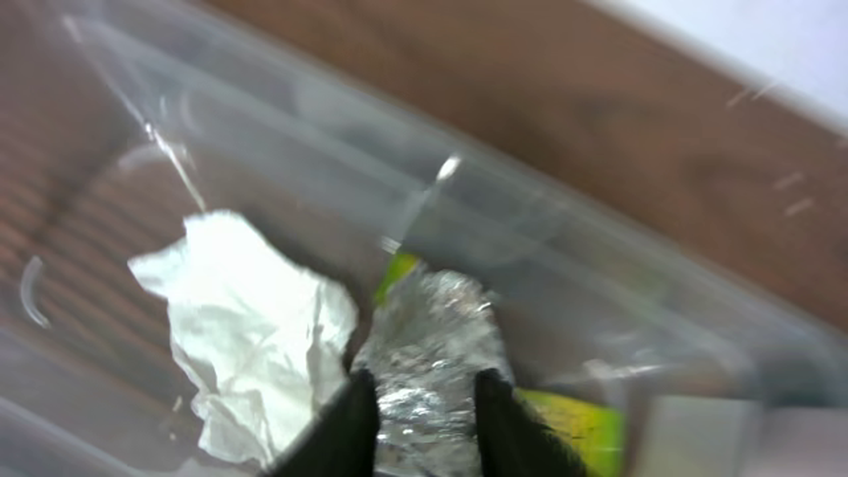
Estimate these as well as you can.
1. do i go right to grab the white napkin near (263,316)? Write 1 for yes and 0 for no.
0
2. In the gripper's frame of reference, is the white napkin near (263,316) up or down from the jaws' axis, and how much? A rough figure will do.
Down: 0.04 meters.
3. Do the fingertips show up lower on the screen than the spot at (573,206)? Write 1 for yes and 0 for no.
1.
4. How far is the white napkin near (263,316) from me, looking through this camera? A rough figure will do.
0.19 meters.
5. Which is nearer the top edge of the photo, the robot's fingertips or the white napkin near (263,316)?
The white napkin near (263,316).
